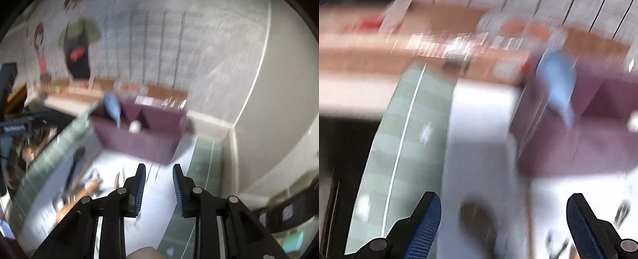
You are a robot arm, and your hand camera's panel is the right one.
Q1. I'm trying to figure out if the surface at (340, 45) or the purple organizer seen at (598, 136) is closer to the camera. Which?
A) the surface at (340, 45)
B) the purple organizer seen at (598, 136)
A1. B) the purple organizer seen at (598, 136)

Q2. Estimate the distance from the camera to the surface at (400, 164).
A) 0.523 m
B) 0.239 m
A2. B) 0.239 m

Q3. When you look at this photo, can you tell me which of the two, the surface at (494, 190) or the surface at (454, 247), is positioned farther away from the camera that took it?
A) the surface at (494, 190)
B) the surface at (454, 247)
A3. A) the surface at (494, 190)

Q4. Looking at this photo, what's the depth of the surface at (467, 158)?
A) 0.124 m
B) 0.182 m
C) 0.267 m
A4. C) 0.267 m

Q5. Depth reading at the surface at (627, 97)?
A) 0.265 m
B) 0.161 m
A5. A) 0.265 m

